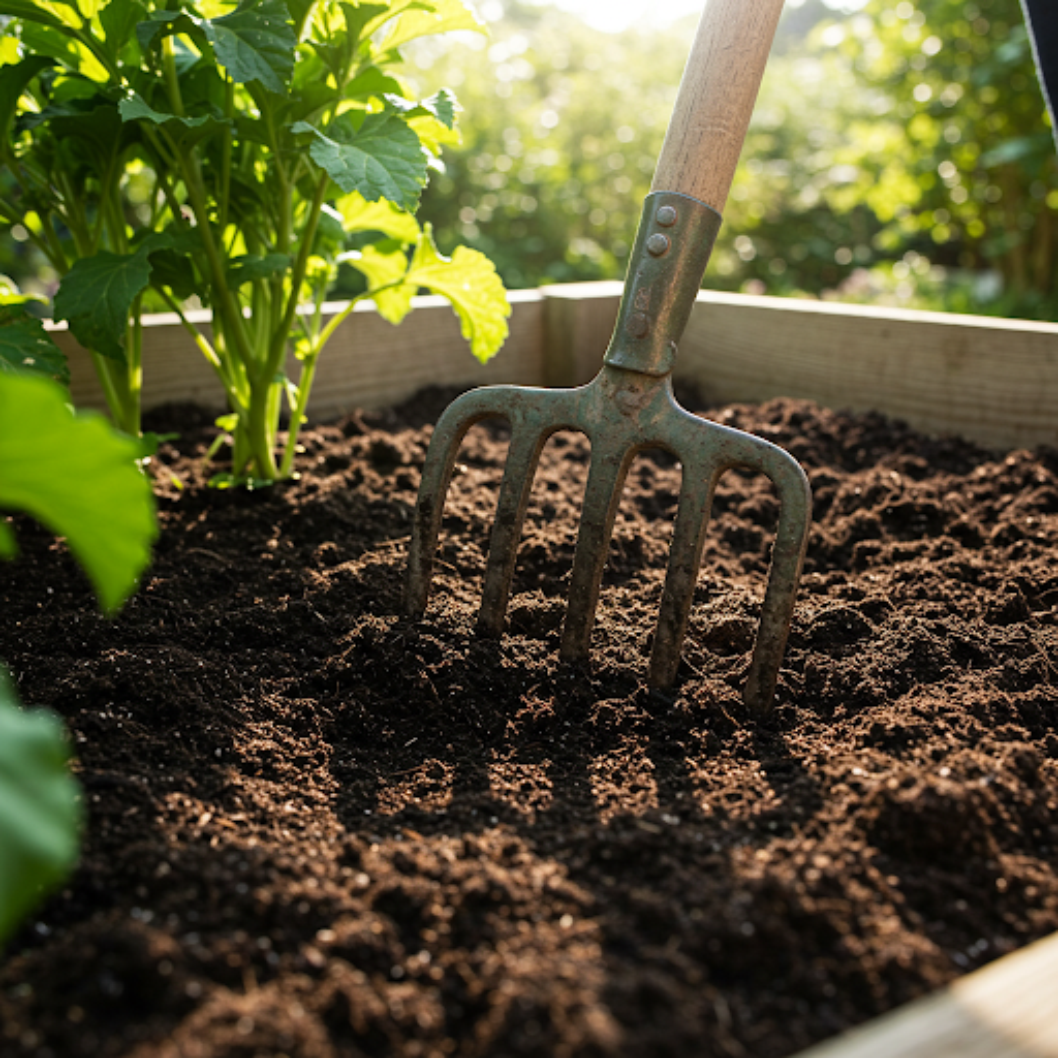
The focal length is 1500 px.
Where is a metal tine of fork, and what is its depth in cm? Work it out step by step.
Position in the image: (780, 577)
Edge pixels: (761, 711), (792, 459)
Apparent size = √((792 − 761)² + (711 − 459)²) = 254 px
True size ≈ 12.6 cm
Depth = focal length × true size / apparent size = 1500 × 12.6 / 254 = 74.4 cm
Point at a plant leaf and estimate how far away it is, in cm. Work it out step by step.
Position in the image: (465, 292)
Edge pixels: (422, 234), (503, 341)
Apparent size = √((503 − 422)² + (341 − 234)²) = 134 px
True size ≈ 8.6 cm
Depth = focal length × true size / apparent size = 1500 × 8.6 / 134 = 96.3 cm
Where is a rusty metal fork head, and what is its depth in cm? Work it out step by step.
Position in the image: (616, 441)
Edge pixels: (649, 197), (649, 680)
Apparent size = 680 − 197 = 483 px
True size ≈ 25.1 cm
Depth = focal length × true size / apparent size = 1500 × 25.1 / 483 = 78.0 cm
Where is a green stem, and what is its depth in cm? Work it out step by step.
Position in the image: (296, 279)
Edge pixels: (269, 375), (325, 174)
Apparent size = √((325 − 269)² + (375 − 174)²) = 209 px
True size ≈ 12.8 cm
Depth = focal length × true size / apparent size = 1500 × 12.8 / 209 = 91.9 cm
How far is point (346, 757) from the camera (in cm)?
73.0
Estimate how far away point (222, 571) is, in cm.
86.1
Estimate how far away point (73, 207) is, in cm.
91.7
